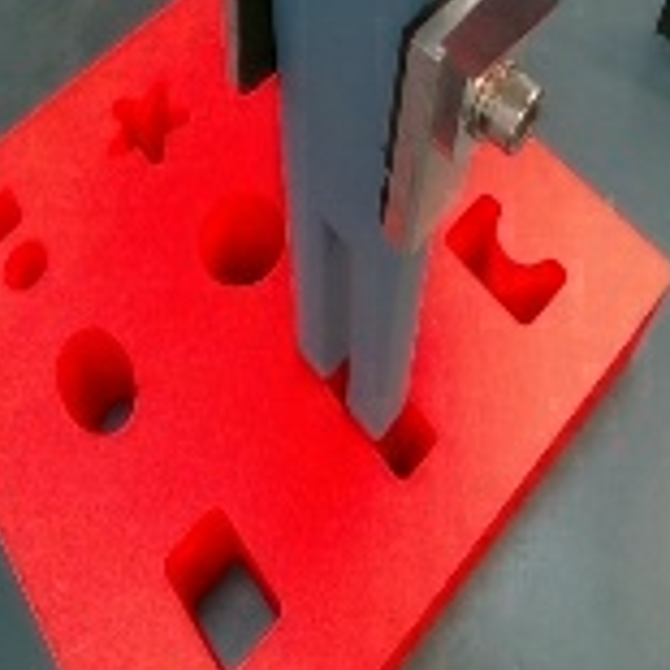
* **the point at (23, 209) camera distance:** 276 millimeters.
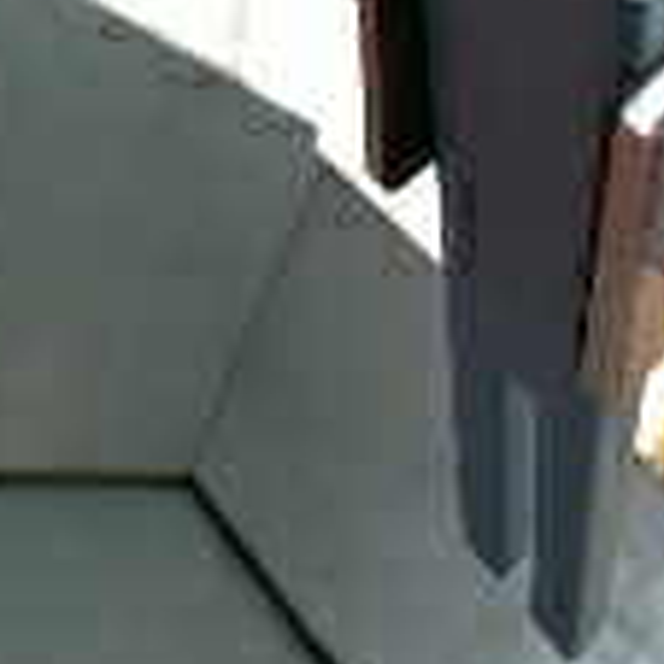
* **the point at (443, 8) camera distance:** 134 millimeters.
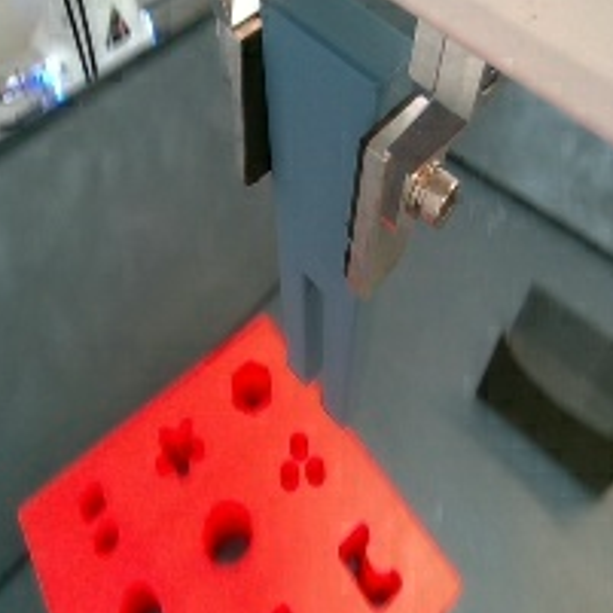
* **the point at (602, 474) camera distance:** 405 millimeters.
